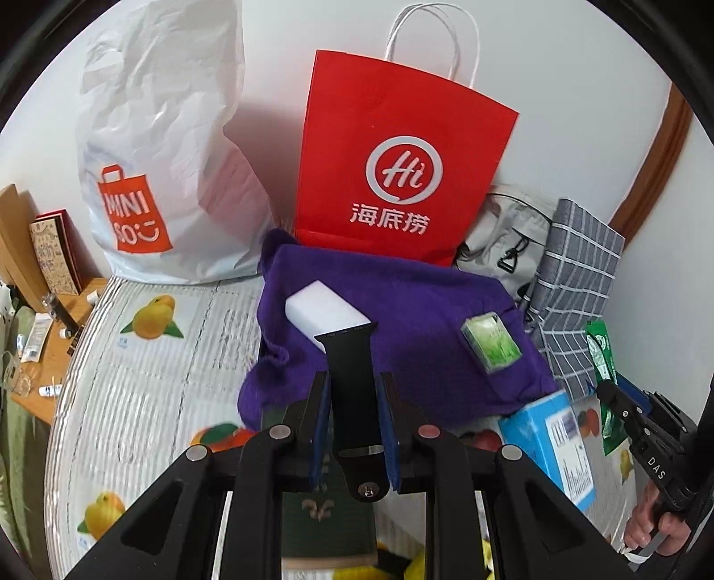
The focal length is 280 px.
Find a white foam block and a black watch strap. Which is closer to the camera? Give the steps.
White foam block: pixel (326, 309), depth ~ 28.3 cm
Black watch strap: pixel (351, 380), depth ~ 12.0 cm
Compare the depths: 12.0 < 28.3
Closer to the camera: black watch strap
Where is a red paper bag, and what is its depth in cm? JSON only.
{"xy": [400, 169], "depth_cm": 26.9}
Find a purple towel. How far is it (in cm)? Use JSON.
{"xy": [400, 313], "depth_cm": 34.4}
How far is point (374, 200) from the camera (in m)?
0.30
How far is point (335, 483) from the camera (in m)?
0.16
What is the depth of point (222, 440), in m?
0.21
